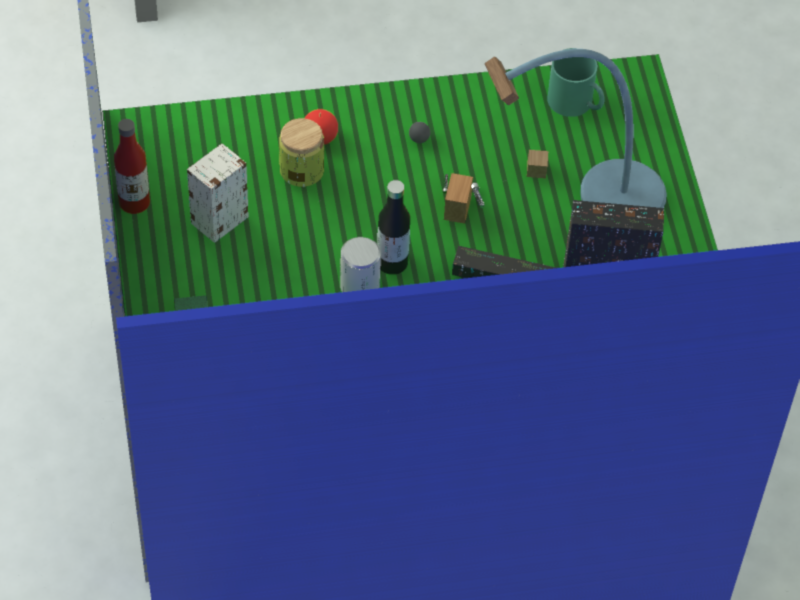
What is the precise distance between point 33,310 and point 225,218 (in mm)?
981

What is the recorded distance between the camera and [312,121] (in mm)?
4361

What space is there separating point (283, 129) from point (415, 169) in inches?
11.13

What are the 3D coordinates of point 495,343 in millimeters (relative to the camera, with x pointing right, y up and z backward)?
(156, -71, -3700)

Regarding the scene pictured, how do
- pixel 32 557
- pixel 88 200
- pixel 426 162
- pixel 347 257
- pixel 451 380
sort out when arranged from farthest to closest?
pixel 88 200 → pixel 32 557 → pixel 426 162 → pixel 347 257 → pixel 451 380

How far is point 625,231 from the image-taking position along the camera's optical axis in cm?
412.9

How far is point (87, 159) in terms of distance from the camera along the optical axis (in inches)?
212.02

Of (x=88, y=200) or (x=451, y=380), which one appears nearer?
(x=451, y=380)

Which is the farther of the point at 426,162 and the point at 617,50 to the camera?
the point at 617,50

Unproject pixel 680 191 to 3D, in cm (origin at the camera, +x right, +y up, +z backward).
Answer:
(55.1, 21.3, -443.5)

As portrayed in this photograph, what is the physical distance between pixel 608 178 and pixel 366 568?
897mm

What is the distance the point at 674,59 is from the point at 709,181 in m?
0.391

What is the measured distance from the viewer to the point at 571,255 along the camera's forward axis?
4.203 m

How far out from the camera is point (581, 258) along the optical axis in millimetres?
4207

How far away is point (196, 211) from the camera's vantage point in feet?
14.107

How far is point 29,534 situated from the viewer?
4.788 m

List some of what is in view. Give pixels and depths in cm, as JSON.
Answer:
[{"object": "jar", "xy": [301, 152], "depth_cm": 432.6}, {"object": "bottle", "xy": [131, 171], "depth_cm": 425.6}]

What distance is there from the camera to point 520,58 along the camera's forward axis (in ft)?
18.420
